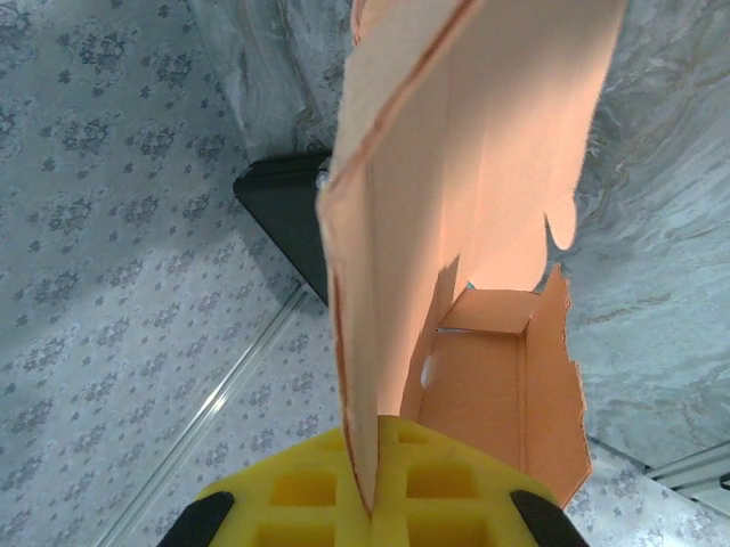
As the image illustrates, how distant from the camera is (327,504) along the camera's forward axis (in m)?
0.072

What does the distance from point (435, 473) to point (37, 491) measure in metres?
0.743

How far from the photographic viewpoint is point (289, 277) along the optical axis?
94.5 cm

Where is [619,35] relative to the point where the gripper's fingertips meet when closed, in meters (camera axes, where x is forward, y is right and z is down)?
(0.184, 0.159, -0.186)

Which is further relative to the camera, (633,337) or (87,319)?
(87,319)

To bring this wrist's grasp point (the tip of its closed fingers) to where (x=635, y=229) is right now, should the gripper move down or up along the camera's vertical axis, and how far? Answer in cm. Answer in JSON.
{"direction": "up", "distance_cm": 7.4}

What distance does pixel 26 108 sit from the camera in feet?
1.320

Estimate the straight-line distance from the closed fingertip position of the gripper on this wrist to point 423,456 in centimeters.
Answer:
2.2

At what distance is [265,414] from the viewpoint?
85.4 centimetres

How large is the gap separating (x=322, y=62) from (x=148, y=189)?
27.8cm

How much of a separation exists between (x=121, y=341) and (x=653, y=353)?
67.5cm

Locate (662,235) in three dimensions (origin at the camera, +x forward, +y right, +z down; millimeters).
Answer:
(373, 250, -33)

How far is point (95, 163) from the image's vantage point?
478 mm

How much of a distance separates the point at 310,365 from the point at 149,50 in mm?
614

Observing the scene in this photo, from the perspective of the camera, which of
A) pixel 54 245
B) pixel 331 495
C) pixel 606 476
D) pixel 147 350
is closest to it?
pixel 331 495

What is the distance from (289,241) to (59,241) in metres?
0.268

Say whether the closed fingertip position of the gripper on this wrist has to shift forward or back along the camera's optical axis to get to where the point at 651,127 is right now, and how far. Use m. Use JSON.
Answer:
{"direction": "forward", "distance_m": 0.216}

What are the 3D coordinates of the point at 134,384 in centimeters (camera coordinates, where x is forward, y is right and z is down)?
(67.2, -35.3, 16.8)

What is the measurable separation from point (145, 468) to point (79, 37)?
2.266ft

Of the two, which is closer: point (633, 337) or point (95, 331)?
point (633, 337)

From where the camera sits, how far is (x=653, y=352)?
19.50 inches

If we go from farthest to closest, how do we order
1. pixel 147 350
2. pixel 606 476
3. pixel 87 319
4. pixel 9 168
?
pixel 606 476
pixel 147 350
pixel 87 319
pixel 9 168

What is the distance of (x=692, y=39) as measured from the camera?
0.260 m

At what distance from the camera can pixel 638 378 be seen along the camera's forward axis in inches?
21.57

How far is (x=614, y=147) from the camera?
0.336m

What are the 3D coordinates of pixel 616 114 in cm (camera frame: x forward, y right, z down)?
(31.6, 17.9, -11.4)

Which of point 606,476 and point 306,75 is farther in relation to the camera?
point 606,476
